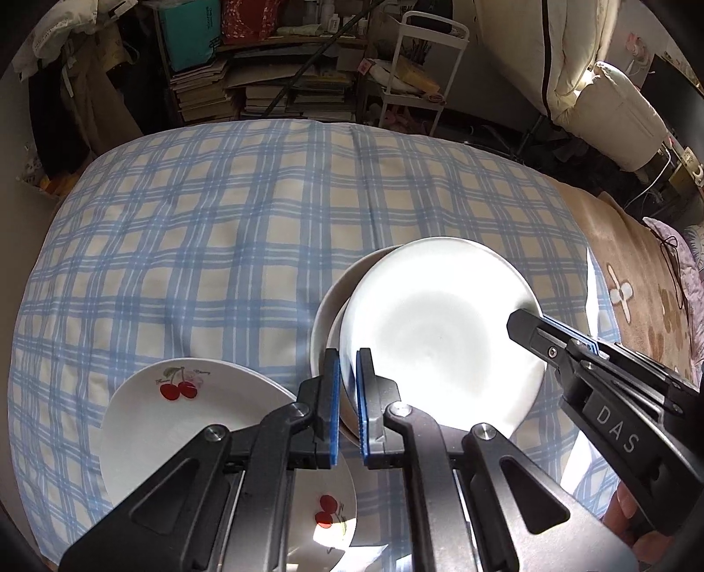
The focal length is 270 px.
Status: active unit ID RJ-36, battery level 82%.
1. How far does the camera sit from the cherry-print plate at (176,409) (inches)? Roughly is fine. Format: JSON
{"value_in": 6}
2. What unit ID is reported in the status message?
The unit ID is RJ-36.
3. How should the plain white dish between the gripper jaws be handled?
It should be held firmly but gently by its rim and set down slowly to avoid chipping.
4. Next: depth of the white cart at (423,71) minus depth of the spot at (305,370). I need it in inches. Roughly is fine. Format: JSON
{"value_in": 17}
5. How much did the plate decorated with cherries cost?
The price of the plate cannot be determined from the photo.
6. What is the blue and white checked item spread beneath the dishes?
It is a plaid cloth covering the surface.
